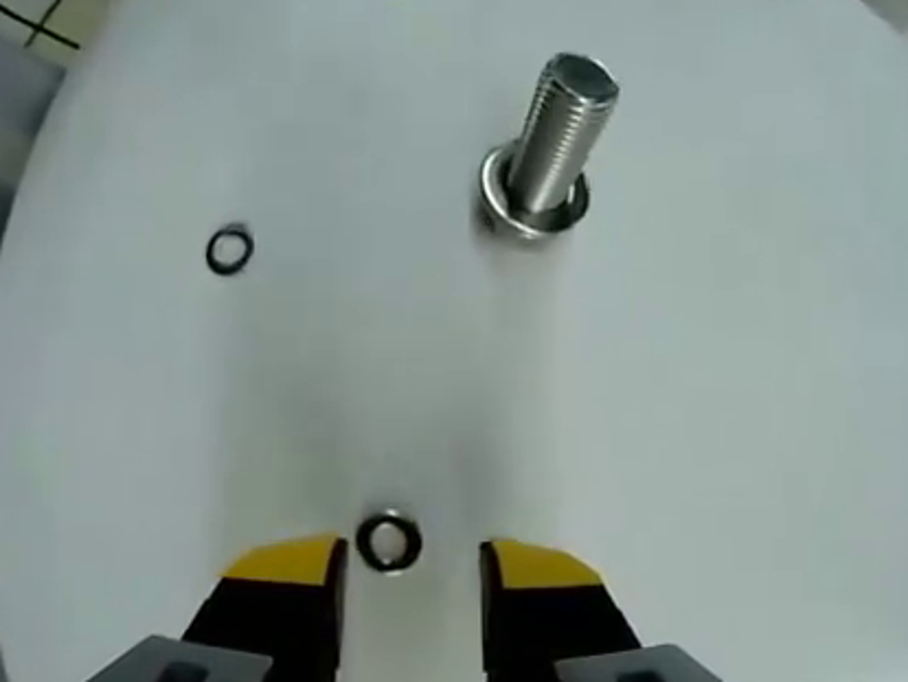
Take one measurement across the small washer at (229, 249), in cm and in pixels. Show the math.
True size ~ 1.9 cm
Edges: (210, 269), (249, 230)
Size in the image = sqrt((249 - 210)**2 + (269 - 230)**2) = 55 px
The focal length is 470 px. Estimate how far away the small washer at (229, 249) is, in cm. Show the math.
Depth = focal length * true size / size in the image = 470 * 1.9 / 55 = 16.2 cm
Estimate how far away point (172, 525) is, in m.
0.130
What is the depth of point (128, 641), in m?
0.119
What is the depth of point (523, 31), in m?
0.177
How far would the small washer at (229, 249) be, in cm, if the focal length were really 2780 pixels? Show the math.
Depth = focal length * true size / size in the image = 2780 * 1.9 / 55 = 96.0 cm
